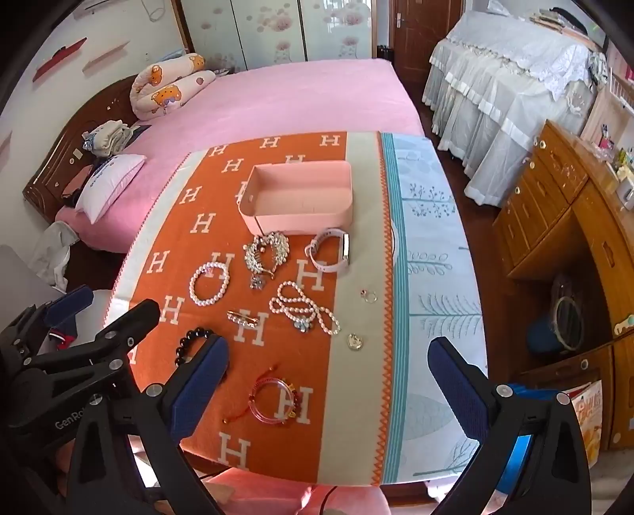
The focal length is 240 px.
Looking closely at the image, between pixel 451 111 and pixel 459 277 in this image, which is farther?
pixel 451 111

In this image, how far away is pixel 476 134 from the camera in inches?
42.38

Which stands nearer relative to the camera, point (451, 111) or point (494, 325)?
point (494, 325)

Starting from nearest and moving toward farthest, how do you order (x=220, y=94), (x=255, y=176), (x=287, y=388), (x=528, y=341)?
(x=287, y=388), (x=255, y=176), (x=528, y=341), (x=220, y=94)

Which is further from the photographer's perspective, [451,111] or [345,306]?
[451,111]

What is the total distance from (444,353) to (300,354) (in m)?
0.226

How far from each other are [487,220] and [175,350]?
1.542 metres

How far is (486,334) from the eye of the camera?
2.970 ft

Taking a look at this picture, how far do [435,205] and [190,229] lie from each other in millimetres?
461

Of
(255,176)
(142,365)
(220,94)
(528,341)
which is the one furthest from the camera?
(220,94)

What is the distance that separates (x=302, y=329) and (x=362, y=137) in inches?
17.97

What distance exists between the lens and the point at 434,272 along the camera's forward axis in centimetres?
33.2

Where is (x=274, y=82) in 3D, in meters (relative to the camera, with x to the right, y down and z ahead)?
(-0.344, -1.214, 1.174)

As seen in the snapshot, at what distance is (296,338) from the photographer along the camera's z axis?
299mm

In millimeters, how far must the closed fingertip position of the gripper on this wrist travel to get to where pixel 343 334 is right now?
175

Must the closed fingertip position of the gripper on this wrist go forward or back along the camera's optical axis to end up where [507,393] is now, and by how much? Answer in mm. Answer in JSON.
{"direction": "back", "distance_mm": 71}

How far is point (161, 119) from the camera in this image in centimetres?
118.6

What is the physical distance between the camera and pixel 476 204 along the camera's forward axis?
1.253 m

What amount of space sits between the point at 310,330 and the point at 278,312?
0.161ft

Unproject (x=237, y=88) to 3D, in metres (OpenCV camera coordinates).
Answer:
(-0.618, -1.254, 1.221)

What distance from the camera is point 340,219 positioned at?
34.6 centimetres

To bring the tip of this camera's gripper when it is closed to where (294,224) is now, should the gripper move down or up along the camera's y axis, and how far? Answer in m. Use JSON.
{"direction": "up", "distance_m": 0.108}

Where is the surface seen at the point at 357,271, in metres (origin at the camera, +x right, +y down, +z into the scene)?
(0.042, -0.001, 0.339)

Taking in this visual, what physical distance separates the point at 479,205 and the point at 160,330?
1602mm

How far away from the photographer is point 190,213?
1.424ft

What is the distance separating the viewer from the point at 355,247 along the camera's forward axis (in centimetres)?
35.9

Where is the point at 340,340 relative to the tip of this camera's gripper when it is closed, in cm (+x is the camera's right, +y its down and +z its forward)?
(1.5, 4.8, 16.6)
